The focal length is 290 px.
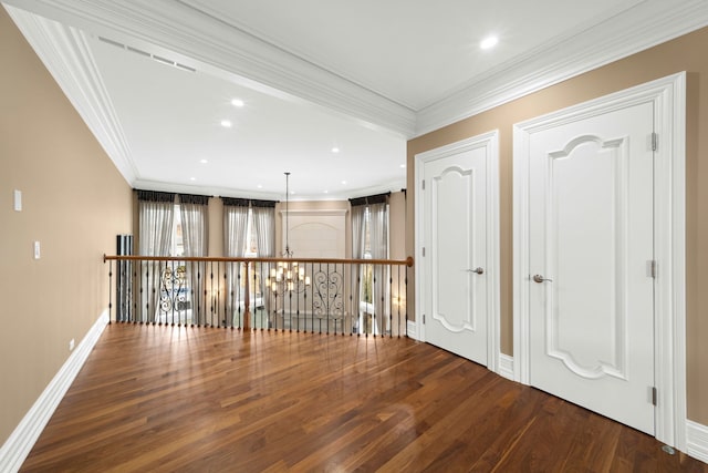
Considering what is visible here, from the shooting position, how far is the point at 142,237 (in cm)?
652

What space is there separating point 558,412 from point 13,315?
348cm

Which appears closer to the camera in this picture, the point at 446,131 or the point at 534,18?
the point at 534,18

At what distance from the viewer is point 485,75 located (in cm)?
254

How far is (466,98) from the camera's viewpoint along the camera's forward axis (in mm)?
2779

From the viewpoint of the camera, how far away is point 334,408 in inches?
79.6

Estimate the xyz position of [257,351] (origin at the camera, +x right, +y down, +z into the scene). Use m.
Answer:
(-1.01, 1.20, 2.99)

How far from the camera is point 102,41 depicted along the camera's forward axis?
2059 millimetres

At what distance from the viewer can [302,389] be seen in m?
2.26

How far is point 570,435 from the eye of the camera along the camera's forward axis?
178cm

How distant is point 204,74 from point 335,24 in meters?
1.28

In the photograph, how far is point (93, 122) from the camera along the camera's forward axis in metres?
3.09

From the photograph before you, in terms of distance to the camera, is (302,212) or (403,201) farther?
(302,212)

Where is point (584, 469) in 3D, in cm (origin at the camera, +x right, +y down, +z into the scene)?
(123, 124, 153)

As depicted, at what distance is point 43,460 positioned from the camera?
1566mm

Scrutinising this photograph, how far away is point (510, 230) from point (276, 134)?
308cm

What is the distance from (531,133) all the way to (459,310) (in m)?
1.72

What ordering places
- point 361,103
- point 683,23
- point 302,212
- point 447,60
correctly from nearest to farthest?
point 683,23
point 447,60
point 361,103
point 302,212

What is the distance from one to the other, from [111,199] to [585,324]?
19.5 ft

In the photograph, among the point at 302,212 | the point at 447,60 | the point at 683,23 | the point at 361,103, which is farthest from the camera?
the point at 302,212

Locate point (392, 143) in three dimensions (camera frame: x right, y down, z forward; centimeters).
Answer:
(57, -138, 427)

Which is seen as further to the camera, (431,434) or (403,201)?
(403,201)

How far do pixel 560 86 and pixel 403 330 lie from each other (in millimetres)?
5979
